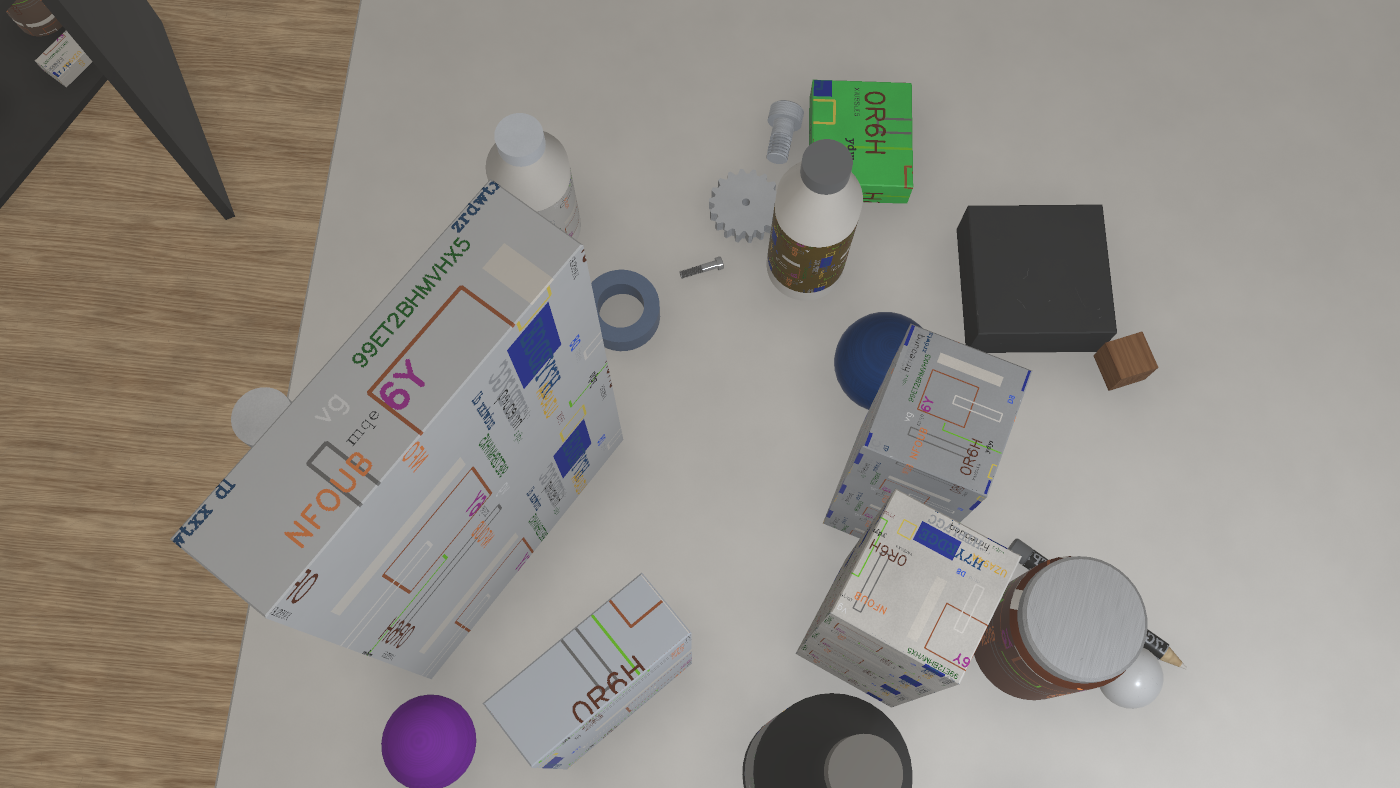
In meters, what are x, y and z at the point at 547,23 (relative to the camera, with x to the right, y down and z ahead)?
(-0.115, -0.278, 0.948)

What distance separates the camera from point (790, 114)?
35.41 inches

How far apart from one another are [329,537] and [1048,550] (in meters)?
0.51

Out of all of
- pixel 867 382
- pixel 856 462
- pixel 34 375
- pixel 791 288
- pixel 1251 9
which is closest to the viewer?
pixel 856 462

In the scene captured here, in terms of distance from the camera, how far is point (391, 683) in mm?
807

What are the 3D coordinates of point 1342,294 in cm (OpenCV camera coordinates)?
(45.2, -7.0, 88.8)

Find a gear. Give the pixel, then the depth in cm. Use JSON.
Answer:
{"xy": [743, 205], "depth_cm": 89.2}

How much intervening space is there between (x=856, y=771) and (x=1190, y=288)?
0.53 meters

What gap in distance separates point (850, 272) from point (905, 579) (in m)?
0.33

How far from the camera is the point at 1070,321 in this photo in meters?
0.84

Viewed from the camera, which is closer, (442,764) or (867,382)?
(442,764)

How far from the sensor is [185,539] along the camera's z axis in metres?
0.50

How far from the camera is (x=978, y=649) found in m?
0.79

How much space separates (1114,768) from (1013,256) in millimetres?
337

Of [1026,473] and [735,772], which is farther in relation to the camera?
[1026,473]

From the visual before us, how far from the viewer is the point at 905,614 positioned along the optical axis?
1.993ft

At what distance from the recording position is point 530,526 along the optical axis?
779mm

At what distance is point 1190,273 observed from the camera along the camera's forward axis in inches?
35.12
